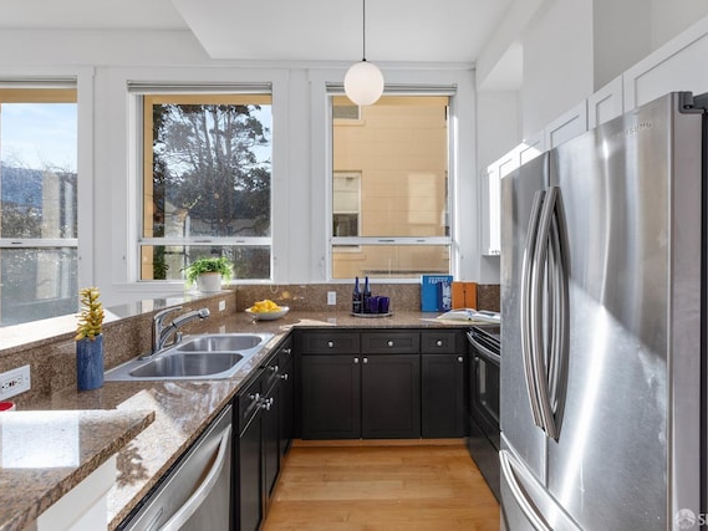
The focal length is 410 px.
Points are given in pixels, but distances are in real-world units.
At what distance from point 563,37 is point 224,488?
2516 mm

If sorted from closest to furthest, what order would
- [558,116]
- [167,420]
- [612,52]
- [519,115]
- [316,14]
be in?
[167,420] → [612,52] → [558,116] → [316,14] → [519,115]

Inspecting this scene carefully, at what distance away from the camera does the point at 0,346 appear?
118cm

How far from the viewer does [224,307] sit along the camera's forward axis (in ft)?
10.3

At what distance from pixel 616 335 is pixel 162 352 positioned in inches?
70.5

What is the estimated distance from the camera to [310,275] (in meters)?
3.48

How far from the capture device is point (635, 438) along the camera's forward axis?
2.96 feet

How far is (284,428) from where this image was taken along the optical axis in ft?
8.11

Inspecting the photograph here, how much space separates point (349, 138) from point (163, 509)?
10.4 feet

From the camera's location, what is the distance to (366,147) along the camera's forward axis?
11.8 feet

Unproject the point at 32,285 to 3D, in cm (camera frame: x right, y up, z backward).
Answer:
(-269, -17, -348)

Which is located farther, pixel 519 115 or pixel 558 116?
pixel 519 115

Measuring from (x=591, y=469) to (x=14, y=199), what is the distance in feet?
14.4

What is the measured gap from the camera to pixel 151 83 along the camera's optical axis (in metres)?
3.42

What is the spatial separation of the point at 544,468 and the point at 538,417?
0.67 ft

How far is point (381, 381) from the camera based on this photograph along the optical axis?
280 centimetres

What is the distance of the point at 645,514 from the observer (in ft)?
2.88

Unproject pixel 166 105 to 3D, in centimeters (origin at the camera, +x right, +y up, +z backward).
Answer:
(-164, 140, -359)

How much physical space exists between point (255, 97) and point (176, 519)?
11.0 ft

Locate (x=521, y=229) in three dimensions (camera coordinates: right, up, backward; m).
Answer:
(0.58, 0.13, -1.40)

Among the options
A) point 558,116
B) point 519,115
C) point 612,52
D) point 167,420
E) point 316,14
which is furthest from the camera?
point 519,115

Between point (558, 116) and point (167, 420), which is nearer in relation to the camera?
point (167, 420)

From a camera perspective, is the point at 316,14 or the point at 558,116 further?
the point at 316,14
